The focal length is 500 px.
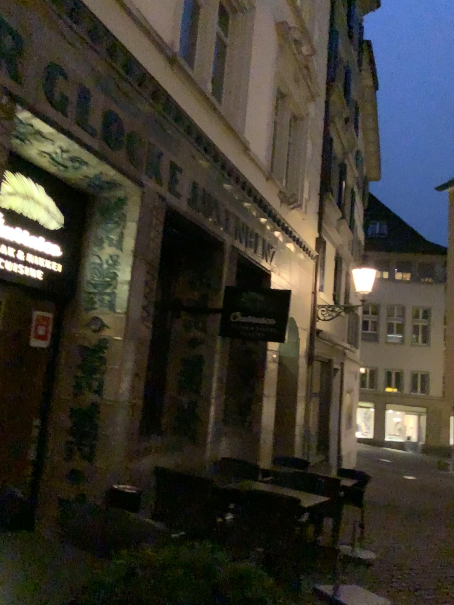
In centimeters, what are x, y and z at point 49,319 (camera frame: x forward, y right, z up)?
(437, -154, -20)

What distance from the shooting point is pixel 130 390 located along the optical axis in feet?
13.8

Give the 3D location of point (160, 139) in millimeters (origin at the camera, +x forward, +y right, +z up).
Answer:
(4711, -616, 1477)

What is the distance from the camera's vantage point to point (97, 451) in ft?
13.6

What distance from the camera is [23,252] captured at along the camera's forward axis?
3.79 m

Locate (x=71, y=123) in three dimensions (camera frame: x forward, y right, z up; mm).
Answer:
(3609, -1121, 1251)

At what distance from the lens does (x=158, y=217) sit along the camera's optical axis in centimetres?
471

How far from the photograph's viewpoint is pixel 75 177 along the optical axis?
3.93 m

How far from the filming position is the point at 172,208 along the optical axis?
488 centimetres

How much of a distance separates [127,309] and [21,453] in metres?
1.62

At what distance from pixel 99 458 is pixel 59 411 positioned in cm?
52

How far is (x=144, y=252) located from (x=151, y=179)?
28.0 inches

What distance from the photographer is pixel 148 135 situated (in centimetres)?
454

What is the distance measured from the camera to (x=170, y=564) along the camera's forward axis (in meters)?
1.35

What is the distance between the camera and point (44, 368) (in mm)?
4363
